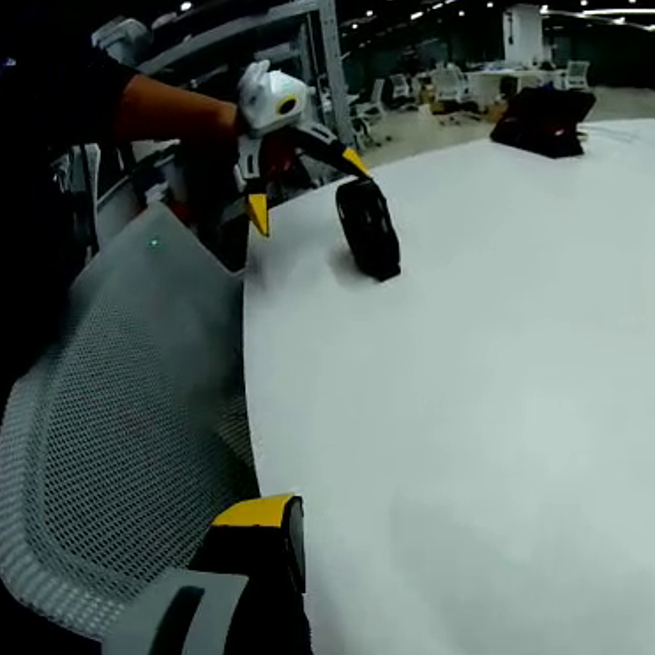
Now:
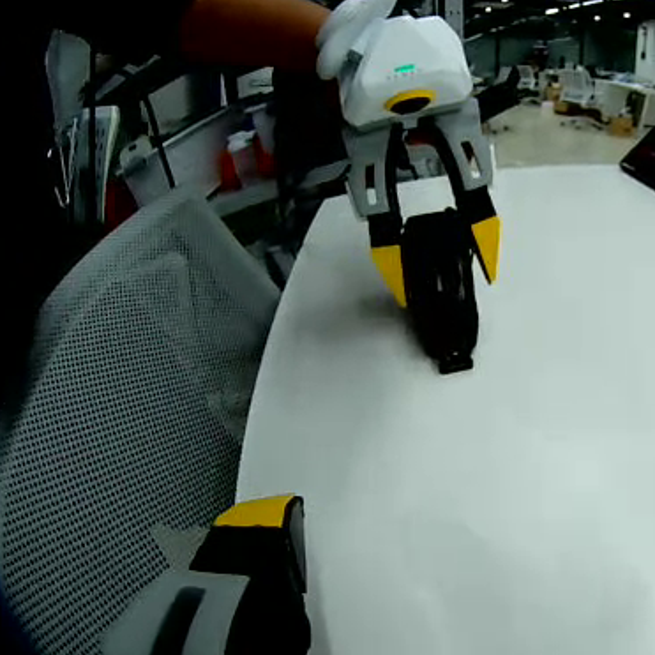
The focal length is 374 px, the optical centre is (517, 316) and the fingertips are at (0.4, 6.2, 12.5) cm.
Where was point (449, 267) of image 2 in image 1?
[372, 204]
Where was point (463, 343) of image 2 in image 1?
[393, 265]
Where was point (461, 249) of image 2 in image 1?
[376, 194]
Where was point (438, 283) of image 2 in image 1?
[367, 216]
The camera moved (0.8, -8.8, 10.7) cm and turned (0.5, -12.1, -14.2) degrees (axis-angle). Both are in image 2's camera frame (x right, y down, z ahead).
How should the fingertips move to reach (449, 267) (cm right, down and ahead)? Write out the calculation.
Same point in image 1: (372, 204)
Lens distortion: too large to triangulate
Estimated depth ≈ 23.6 cm
Right of the camera ≈ -4.4 cm
Down from the camera ≈ -3.2 cm
Offset = (right, down, depth) - fingertips = (-4.4, -3.2, 23.6) - (0.4, 6.2, 12.5) = (-4.8, -9.4, 11.1) cm
Between the fingers? no
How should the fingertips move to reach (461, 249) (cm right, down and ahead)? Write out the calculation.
Same point in image 1: (376, 194)
Lens distortion: too large to triangulate
Estimated depth ≈ 24.2 cm
Right of the camera = (x - centre x) · depth / focal length = (461 - 517) · 24.2 / 374 = -3.6 cm
Down from the camera = (y - centre y) · depth / focal length = (249 - 316) · 24.2 / 374 = -4.3 cm
Offset = (right, down, depth) - fingertips = (-3.6, -4.3, 24.2) - (0.4, 6.2, 12.5) = (-4.0, -10.5, 11.7) cm
Between the fingers? no
